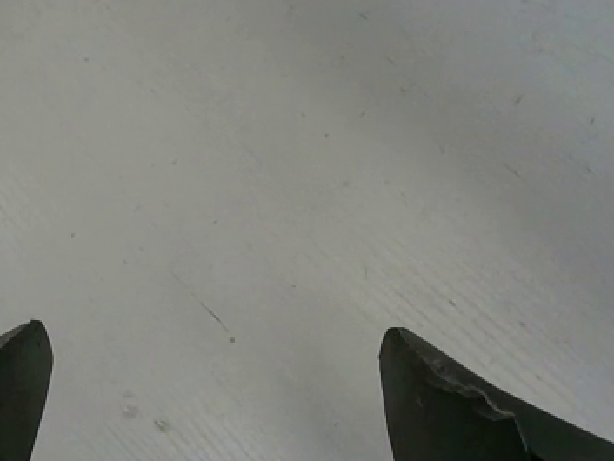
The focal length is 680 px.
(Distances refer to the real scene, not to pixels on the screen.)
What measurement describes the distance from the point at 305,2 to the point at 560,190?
0.459 ft

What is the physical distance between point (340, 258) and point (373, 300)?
23 mm

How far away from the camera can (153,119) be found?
12.42 inches

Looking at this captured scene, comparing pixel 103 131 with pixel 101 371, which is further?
pixel 103 131

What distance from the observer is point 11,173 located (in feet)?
1.043

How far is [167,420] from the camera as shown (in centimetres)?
28.7

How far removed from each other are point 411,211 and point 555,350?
0.262 feet

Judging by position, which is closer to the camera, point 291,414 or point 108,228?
point 291,414

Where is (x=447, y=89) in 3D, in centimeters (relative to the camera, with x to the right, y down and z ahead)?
(6.0, -6.0, 30.4)

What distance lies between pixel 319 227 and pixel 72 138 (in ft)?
0.413

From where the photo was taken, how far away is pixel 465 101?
0.302 m

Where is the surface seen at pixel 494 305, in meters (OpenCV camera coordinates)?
(0.076, 0.031, 0.284)

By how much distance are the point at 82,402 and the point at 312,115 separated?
0.164 meters

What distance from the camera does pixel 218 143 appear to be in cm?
31.0

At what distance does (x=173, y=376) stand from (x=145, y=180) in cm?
9.0

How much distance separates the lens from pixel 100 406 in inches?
11.45

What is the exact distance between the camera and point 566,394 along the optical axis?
274 millimetres

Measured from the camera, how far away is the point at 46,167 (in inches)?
12.46

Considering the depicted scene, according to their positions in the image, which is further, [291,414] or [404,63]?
[404,63]

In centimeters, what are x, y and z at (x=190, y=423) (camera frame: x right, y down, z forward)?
(-5.0, 8.3, 28.5)

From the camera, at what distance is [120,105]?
319mm
